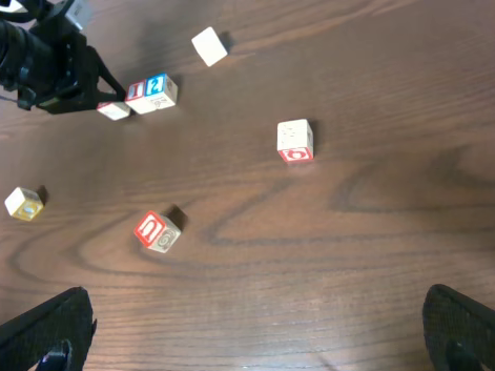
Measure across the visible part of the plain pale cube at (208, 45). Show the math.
Real size ≈ 3.9 cm
Edge pixels: (200, 33), (218, 60)
Size in pixels = √((218 - 200)² + (60 - 33)²) = 32 px
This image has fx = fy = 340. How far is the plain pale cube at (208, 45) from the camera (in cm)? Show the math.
Distance = focal length × real size / size in pixels = 340 × 3.9 / 32 = 41.4 cm
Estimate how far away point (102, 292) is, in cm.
38.8
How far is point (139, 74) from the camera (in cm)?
49.5
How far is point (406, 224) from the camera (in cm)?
29.3
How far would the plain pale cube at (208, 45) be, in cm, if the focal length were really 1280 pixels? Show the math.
Distance = focal length × real size / size in pixels = 1280 × 3.9 / 32 = 156.0 cm
